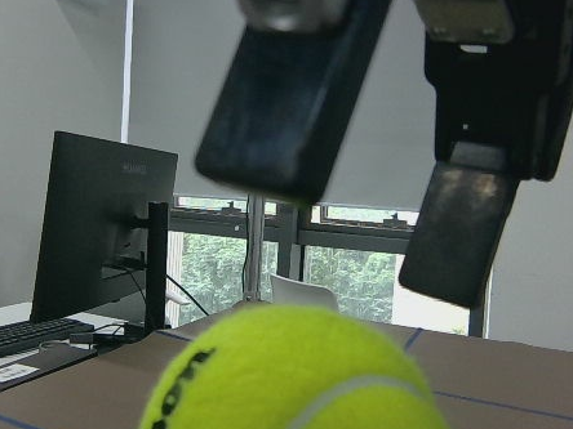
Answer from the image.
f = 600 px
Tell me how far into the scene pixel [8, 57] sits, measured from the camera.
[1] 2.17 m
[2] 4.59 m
[1] 2.17 m
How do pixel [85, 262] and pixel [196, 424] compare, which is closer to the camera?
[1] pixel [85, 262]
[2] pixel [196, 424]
[2] pixel [196, 424]
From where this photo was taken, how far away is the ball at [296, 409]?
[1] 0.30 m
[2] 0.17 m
[2] 0.17 m
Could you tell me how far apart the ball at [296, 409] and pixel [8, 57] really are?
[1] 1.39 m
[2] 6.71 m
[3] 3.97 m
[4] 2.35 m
[4] 2.35 m
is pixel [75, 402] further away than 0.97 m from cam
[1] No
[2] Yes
[1] No
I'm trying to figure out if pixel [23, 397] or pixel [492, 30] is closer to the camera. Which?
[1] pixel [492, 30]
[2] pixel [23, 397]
[1] pixel [492, 30]
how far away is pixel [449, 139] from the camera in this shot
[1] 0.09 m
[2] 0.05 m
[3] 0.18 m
[3] 0.18 m
